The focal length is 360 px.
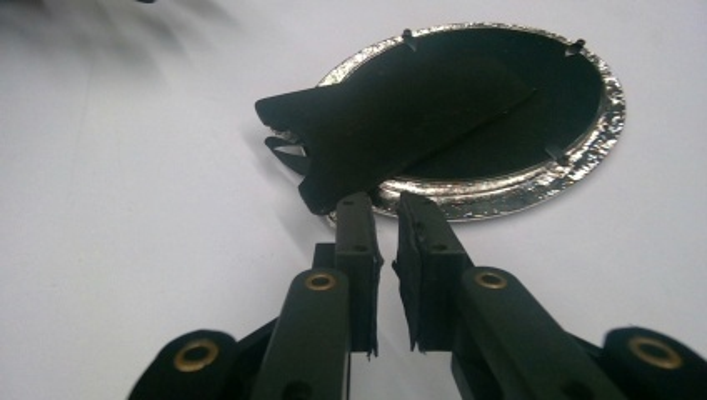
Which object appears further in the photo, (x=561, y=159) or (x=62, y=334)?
(x=561, y=159)

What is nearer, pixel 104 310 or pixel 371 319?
pixel 371 319

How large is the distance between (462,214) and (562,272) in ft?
0.142

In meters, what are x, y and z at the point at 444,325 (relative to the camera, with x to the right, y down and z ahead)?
(0.019, 0.026, 0.075)

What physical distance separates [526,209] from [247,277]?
0.385ft

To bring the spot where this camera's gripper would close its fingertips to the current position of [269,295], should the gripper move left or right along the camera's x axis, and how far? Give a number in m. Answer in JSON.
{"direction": "left", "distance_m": 0.039}

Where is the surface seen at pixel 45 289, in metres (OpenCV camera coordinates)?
(-0.112, 0.033, 0.131)

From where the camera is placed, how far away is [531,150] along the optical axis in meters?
0.164

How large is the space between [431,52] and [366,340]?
0.566 feet

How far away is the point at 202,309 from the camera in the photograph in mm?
128

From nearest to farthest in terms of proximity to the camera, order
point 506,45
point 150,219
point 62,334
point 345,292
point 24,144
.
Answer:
point 345,292 < point 62,334 < point 150,219 < point 24,144 < point 506,45

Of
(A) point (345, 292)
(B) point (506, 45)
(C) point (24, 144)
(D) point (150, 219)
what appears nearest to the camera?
(A) point (345, 292)

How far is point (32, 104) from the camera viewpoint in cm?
18.4

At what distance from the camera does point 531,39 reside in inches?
8.30

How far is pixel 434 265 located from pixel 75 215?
15.1 centimetres

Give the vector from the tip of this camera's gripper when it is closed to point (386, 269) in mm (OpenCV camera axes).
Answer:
(3, 18, 18)

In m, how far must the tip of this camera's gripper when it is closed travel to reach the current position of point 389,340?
0.043

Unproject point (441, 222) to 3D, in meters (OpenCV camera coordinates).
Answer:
(0.021, 0.005, 0.085)

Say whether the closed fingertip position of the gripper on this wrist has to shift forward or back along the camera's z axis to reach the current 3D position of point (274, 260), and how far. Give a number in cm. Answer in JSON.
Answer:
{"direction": "forward", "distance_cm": 2.7}

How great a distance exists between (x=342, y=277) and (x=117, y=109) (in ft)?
0.574

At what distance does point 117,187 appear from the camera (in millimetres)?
157

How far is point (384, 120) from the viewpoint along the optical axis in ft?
0.551

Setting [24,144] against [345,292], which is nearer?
[345,292]

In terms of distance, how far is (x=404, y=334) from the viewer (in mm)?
125

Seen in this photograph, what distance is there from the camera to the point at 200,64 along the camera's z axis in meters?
0.206

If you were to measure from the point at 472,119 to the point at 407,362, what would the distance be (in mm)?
111

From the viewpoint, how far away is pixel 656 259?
0.143 m
